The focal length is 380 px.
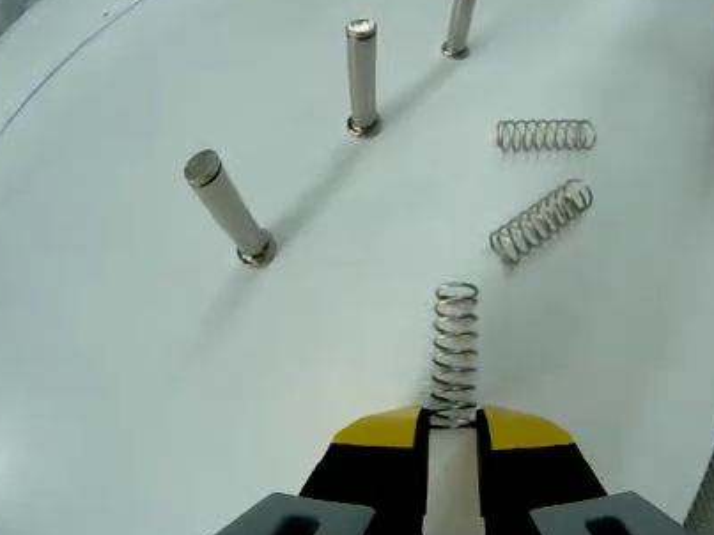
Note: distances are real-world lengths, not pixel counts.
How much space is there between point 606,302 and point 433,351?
78 millimetres

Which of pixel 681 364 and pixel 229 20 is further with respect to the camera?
pixel 229 20

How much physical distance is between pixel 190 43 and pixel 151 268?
0.174m

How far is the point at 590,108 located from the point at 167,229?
0.236 metres

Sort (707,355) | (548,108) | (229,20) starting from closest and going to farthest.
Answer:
(707,355)
(548,108)
(229,20)

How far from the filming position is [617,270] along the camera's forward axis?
0.448 ft

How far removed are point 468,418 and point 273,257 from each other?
0.315ft

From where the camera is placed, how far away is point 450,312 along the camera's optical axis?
137 mm

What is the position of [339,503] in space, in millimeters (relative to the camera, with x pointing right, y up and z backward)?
(-7, -50, -68)

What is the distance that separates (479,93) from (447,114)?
0.087 feet

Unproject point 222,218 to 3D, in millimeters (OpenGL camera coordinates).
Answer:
(-45, 15, -119)

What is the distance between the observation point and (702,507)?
99mm

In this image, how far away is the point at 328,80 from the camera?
0.188 meters

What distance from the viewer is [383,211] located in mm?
155

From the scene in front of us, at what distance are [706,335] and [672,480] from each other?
0.241 feet

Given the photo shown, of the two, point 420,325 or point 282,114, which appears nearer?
point 420,325

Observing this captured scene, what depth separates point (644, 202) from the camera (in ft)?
0.484

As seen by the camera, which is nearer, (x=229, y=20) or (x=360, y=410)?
(x=360, y=410)

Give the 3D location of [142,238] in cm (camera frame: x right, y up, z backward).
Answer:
(-10.5, 1.2, -16.0)

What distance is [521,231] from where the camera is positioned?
0.145 m

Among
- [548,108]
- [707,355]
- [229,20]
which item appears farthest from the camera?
[229,20]

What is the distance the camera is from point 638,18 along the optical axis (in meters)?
0.222

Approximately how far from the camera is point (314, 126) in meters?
0.176
